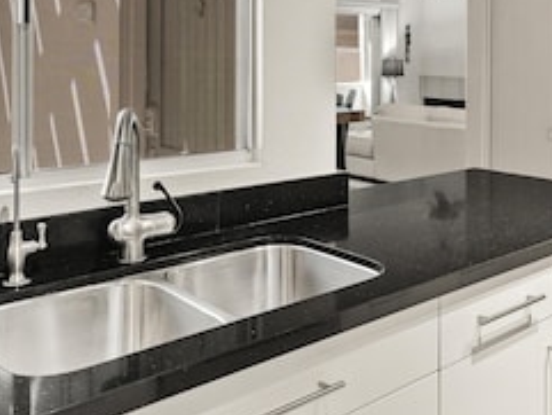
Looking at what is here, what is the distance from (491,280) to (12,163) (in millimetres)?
1107

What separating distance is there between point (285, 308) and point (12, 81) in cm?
86

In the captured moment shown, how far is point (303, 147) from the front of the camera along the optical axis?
83.6 inches

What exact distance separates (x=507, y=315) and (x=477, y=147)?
97.0 inches

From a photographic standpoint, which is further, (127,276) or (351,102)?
(351,102)

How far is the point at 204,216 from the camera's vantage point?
1900mm

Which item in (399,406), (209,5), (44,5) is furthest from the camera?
(209,5)

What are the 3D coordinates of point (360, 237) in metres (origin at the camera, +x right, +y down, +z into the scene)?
(0.22, 0.07, 1.79)

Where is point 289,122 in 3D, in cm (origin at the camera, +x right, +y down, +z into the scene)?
(5, -25, 209)

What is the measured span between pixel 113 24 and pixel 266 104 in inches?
33.3

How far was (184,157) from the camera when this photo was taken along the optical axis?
6.51 feet

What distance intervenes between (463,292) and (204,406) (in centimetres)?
65

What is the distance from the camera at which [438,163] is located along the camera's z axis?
19.6ft

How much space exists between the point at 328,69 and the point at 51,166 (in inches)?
33.2

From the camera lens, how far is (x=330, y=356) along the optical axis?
1308mm

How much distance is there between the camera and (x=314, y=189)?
6.98 feet

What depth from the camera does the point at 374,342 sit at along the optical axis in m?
1.37

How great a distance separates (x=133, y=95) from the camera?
2.71 metres

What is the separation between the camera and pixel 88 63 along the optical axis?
7.98 feet

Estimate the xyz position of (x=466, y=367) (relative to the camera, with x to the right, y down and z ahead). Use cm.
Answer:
(42, 34, 157)

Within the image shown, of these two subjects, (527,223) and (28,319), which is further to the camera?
(527,223)

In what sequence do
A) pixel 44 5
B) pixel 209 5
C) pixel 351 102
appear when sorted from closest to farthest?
pixel 44 5 < pixel 209 5 < pixel 351 102

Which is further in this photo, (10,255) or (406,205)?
(406,205)
